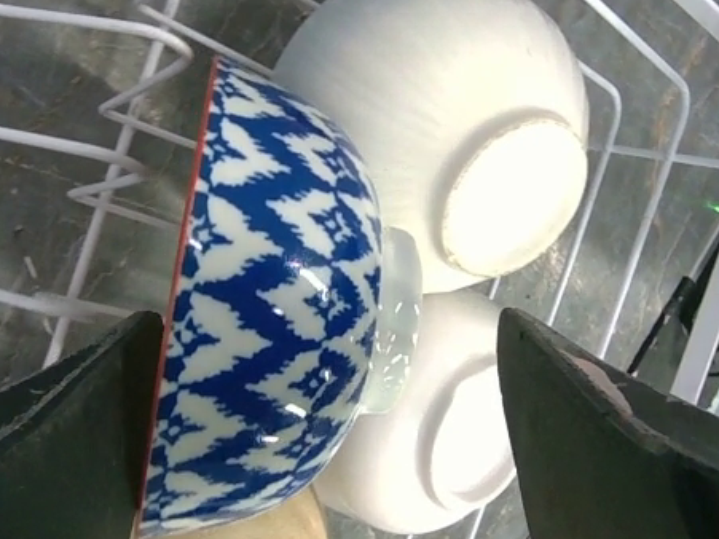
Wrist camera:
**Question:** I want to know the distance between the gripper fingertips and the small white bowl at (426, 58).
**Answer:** Roughly 8.5 cm.

